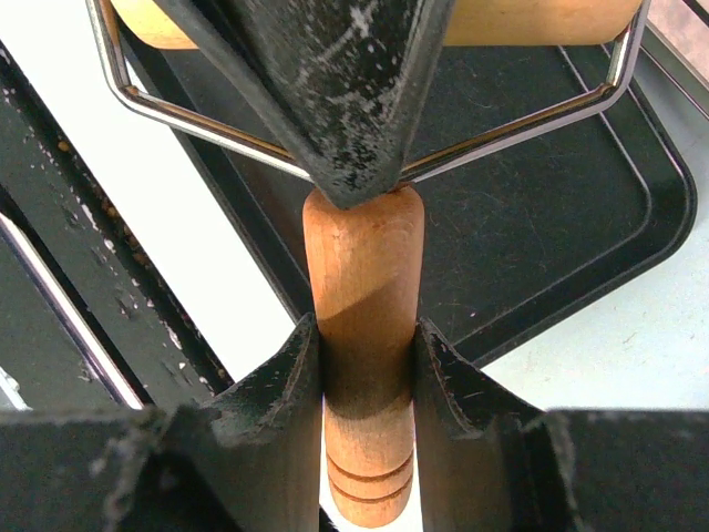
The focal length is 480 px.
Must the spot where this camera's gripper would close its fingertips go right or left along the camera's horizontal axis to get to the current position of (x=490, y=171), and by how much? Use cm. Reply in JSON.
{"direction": "right", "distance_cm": 8.1}

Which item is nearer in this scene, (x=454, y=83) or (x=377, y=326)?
(x=377, y=326)

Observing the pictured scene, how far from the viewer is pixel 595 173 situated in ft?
0.948

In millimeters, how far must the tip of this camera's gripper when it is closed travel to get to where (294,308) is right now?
154

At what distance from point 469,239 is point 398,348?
0.195 metres

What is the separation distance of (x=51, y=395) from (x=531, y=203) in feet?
1.151

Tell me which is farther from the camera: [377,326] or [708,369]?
[708,369]

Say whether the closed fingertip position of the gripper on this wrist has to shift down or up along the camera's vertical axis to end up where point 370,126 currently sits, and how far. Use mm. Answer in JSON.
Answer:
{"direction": "up", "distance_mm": 40}

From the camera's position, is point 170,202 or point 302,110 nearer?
point 302,110

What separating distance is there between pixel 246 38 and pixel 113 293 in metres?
0.308

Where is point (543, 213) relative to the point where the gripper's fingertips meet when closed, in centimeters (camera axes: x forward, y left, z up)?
(14.5, -11.4, 5.1)

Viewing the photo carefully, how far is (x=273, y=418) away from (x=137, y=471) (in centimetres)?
4.2

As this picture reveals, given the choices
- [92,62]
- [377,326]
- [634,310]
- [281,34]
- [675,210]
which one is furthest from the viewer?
[92,62]

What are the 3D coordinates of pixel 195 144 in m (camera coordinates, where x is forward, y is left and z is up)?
(0.299, 0.098, 0.075)

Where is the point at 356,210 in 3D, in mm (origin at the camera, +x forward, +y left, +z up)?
(103, 0, 12)

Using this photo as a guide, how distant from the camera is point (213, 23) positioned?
2.59 inches

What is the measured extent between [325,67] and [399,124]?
0.048 ft

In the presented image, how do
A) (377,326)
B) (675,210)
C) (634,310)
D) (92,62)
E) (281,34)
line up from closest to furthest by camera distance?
(281,34)
(377,326)
(675,210)
(634,310)
(92,62)

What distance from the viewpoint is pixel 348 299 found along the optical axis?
0.111 m

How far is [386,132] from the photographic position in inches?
3.02

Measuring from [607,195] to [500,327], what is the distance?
0.106m

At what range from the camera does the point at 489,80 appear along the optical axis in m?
0.292

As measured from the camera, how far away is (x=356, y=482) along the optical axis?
0.144m

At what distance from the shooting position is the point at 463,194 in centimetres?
30.0

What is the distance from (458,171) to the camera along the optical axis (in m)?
0.299

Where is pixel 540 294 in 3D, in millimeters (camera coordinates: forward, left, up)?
(298, -118, -18)

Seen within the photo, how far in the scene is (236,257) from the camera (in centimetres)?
32.2
